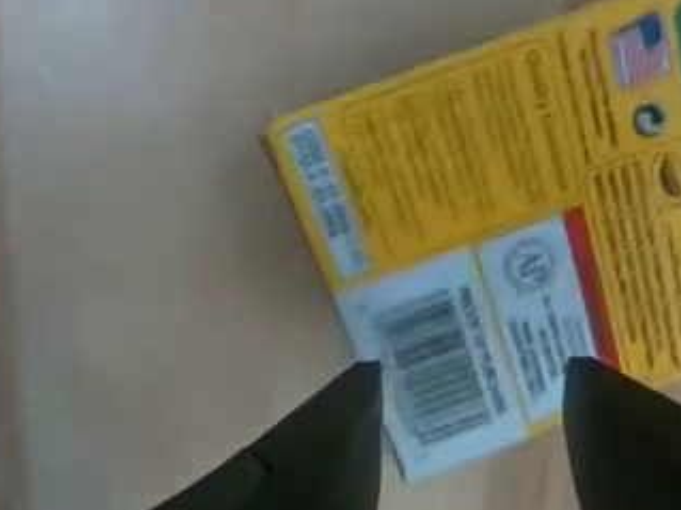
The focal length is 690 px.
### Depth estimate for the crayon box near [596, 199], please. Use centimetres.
10.9 cm

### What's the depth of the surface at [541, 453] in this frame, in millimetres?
140 mm

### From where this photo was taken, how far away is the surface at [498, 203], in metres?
0.109 m

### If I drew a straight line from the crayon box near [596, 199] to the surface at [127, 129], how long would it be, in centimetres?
7.6 cm

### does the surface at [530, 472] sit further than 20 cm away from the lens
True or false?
false

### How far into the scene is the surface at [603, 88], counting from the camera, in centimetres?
10.4 cm

